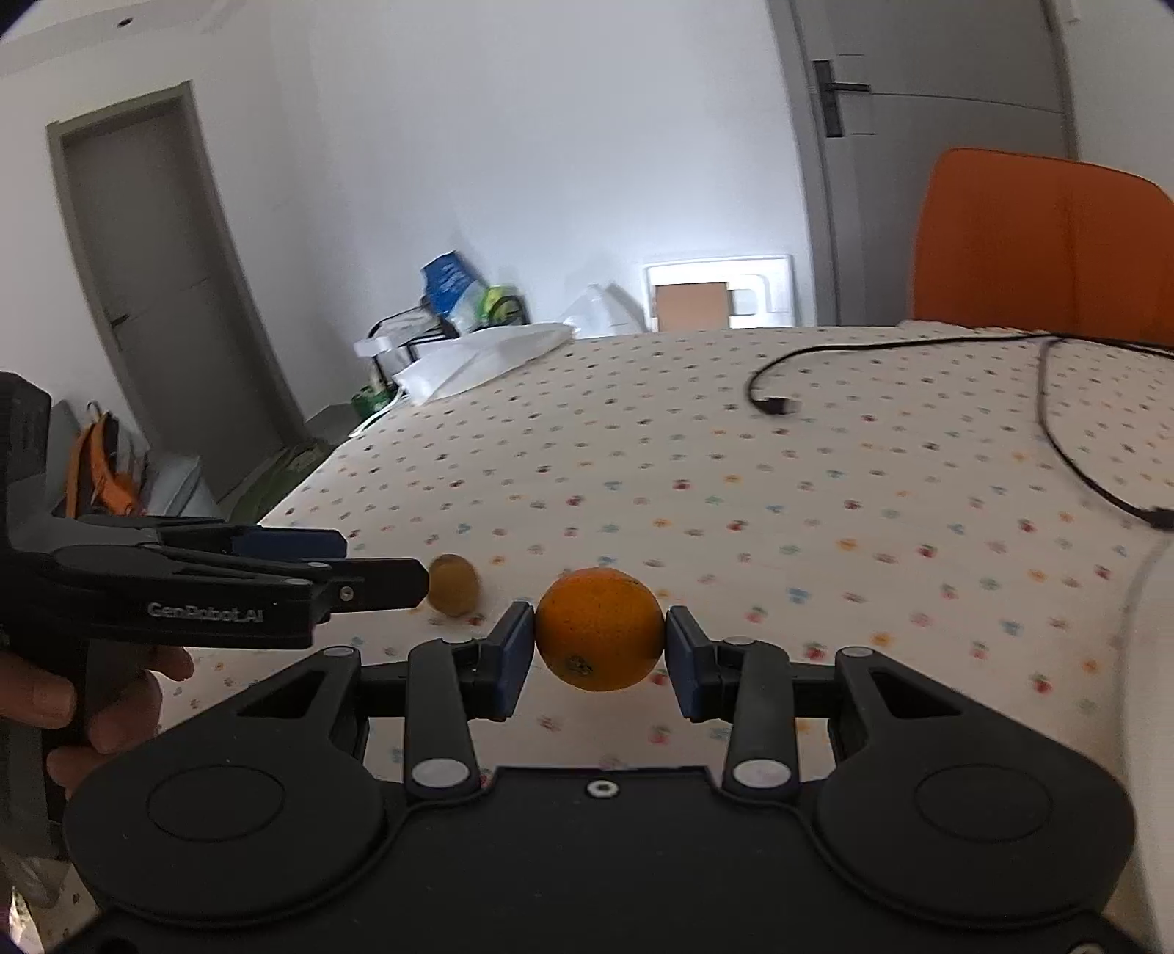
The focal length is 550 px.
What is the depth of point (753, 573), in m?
0.22
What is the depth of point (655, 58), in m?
1.25
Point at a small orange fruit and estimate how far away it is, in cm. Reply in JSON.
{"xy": [596, 624], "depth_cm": 12.6}
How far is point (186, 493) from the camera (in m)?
1.22
